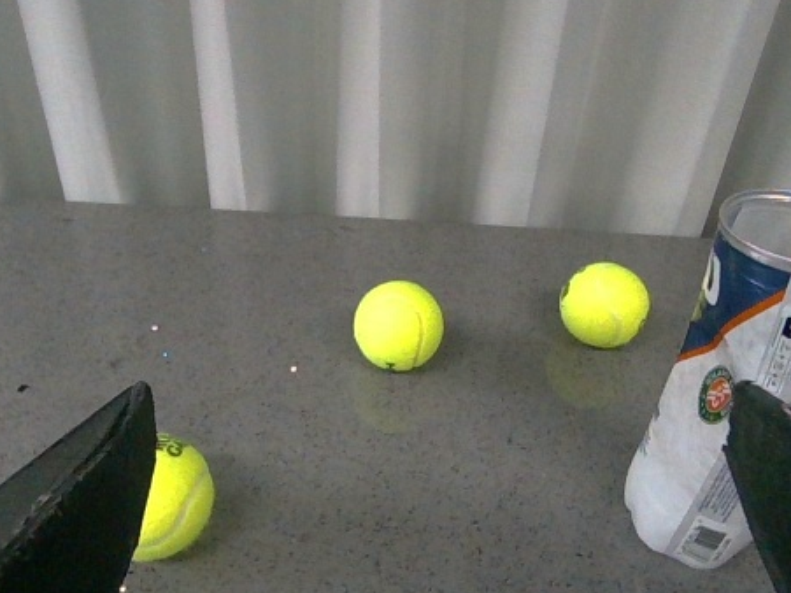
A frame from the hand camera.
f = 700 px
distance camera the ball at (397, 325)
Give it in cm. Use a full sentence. The ball at (397, 325) is at a depth of 50.4 cm.
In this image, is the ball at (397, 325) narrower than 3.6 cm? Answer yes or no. no
